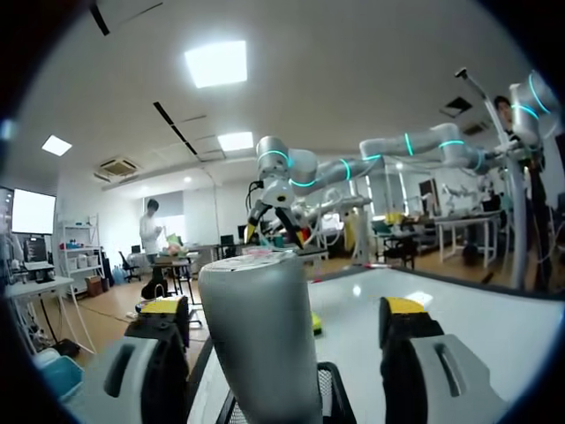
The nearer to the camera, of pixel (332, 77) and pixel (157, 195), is pixel (332, 77).
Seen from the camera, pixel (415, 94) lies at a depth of 1.8 meters.
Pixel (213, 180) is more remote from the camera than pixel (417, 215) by 0.8 meters.
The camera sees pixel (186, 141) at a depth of 2.7 meters.
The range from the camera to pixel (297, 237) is 0.5 meters.
